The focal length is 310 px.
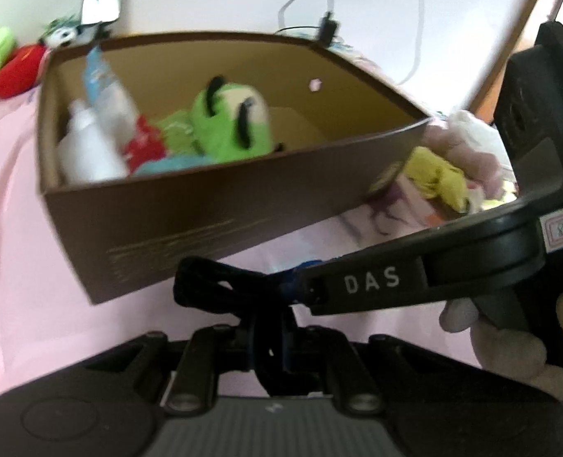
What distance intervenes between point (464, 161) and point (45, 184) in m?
0.427

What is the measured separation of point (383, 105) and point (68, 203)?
31.7 centimetres

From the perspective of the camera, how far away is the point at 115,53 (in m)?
0.236

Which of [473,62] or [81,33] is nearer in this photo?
[81,33]

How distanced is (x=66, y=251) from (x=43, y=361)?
0.300ft

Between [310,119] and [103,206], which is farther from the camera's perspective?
[310,119]

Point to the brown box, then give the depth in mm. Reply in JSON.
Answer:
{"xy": [201, 216], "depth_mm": 165}

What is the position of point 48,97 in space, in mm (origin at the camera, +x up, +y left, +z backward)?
(102, 176, -167)

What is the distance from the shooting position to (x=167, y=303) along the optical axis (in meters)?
0.203

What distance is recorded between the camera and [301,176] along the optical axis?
0.619ft

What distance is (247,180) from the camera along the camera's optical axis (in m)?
0.159

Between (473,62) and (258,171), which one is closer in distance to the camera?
(258,171)

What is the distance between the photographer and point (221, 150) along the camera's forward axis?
24.4 centimetres

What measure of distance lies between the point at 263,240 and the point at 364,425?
0.676 feet

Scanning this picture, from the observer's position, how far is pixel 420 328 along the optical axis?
246mm

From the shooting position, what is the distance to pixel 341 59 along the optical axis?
0.338 metres

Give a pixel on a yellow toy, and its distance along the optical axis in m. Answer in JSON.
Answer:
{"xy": [437, 177], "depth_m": 0.366}

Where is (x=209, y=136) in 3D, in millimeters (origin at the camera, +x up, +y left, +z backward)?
(80, 62, -254)

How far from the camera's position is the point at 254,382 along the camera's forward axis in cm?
18.4
